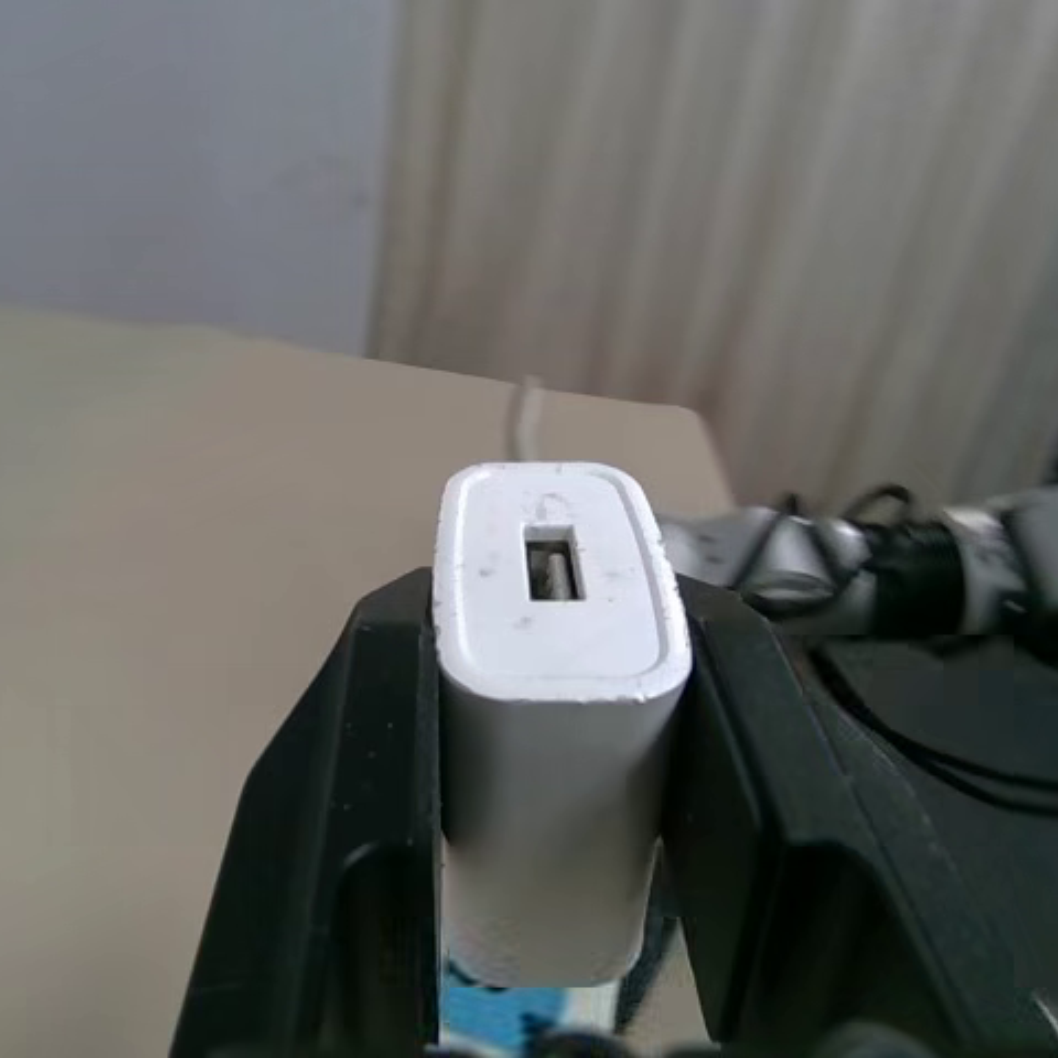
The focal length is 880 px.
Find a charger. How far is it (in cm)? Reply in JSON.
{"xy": [552, 730], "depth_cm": 7.1}
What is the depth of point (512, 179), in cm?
122.2
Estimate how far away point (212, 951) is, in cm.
5.7
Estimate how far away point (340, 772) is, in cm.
6.3
